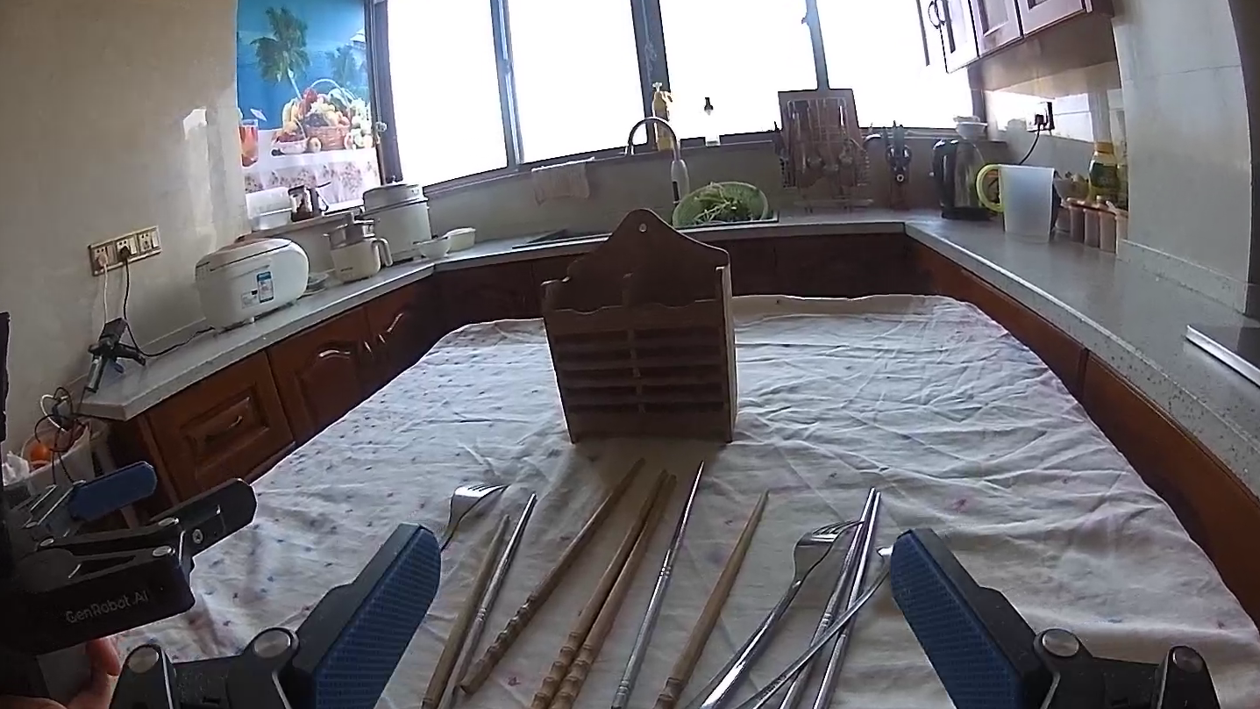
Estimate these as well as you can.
narrower than 88 millimeters, the wooden holder at (641, 346)? Reply YES or NO.
NO
Measure how far the wooden holder at (641, 346) and the cloth-covered table at (957, 403) are from each other.
approx. 285 millimeters
Can you tell how far the cloth-covered table at (957, 403) is from the camera?
approx. 433 millimeters
